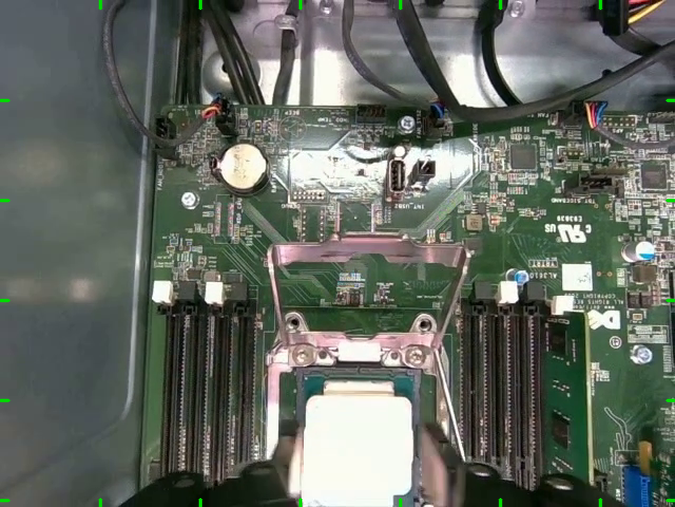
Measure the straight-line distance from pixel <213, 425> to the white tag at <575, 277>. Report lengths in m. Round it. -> Roughly 0.17 meters.
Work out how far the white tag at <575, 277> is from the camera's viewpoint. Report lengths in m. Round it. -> Close to 0.18 meters.
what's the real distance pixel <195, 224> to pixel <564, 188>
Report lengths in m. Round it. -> approx 0.16 meters
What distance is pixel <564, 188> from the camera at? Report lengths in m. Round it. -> I'd estimate 0.18 meters.
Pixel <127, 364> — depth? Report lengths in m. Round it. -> Somewhere near 0.17 meters.
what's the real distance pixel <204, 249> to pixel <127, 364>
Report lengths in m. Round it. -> That's roughly 0.06 meters.
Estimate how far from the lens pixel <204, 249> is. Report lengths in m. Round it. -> About 0.18 meters from the camera.
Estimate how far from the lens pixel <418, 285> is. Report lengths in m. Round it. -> Roughly 0.18 meters from the viewpoint.
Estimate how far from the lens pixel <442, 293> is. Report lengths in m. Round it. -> Maybe 0.18 meters.
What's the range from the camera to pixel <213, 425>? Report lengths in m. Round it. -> About 0.17 meters from the camera.
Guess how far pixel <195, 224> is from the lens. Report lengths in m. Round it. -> Around 0.18 meters.
